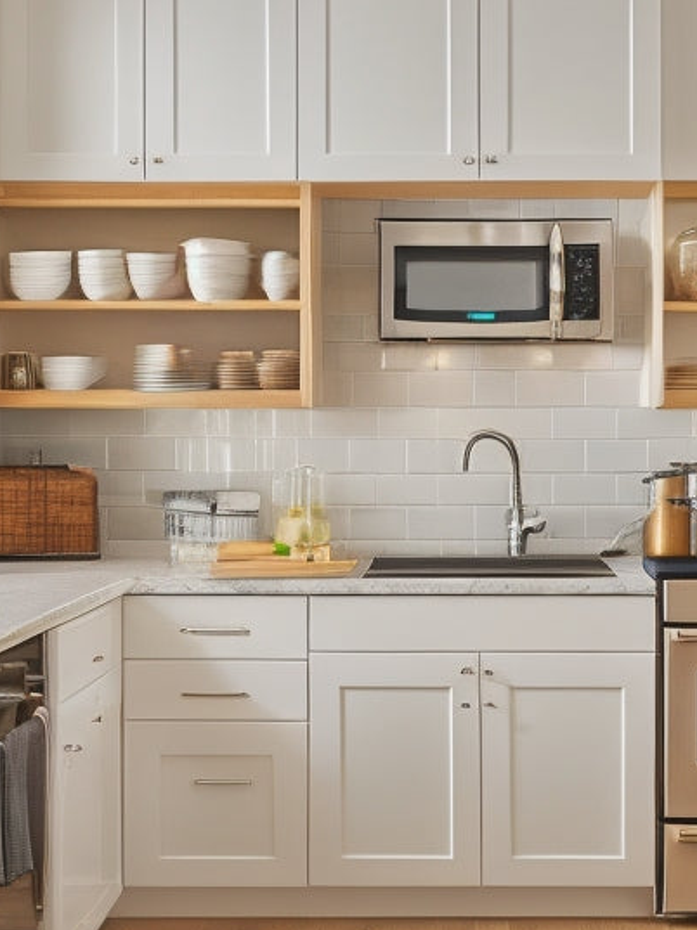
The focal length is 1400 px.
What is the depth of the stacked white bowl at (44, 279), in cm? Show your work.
Edges: (7, 276), (72, 276)
Actual size ≈ 18.5 cm
Apparent size = 72 - 7 = 65 px
Depth = focal length × actual size / apparent size = 1400 × 18.5 / 65 = 398.5 cm
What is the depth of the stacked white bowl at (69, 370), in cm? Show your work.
Edges: (40, 372), (105, 372)
Actual size ≈ 18.7 cm
Apparent size = 105 - 40 = 65 px
Depth = focal length × actual size / apparent size = 1400 × 18.7 / 65 = 402.8 cm
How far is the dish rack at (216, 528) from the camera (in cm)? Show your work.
Edges: (163, 523), (260, 523)
Actual size ≈ 28.3 cm
Apparent size = 260 - 163 = 97 px
Depth = focal length × actual size / apparent size = 1400 × 28.3 / 97 = 408.5 cm
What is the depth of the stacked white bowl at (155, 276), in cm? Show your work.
Edges: (128, 276), (182, 276)
Actual size ≈ 15.9 cm
Apparent size = 182 - 128 = 54 px
Depth = focal length × actual size / apparent size = 1400 × 15.9 / 54 = 412.2 cm
